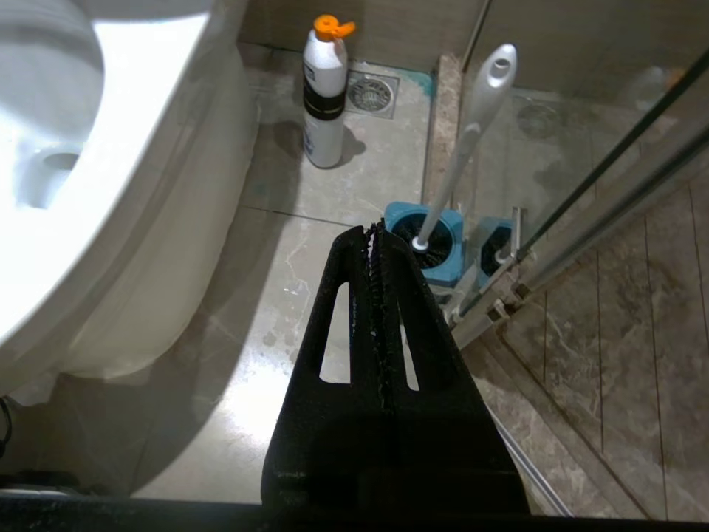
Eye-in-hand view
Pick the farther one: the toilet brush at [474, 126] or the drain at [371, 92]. The drain.
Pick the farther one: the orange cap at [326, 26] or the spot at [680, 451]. The spot at [680, 451].
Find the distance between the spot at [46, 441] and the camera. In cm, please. 63.0 centimetres.
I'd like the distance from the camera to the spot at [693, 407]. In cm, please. 74.2 centimetres.
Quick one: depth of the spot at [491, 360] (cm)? 68.5 centimetres.
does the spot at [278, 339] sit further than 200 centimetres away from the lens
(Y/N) N.
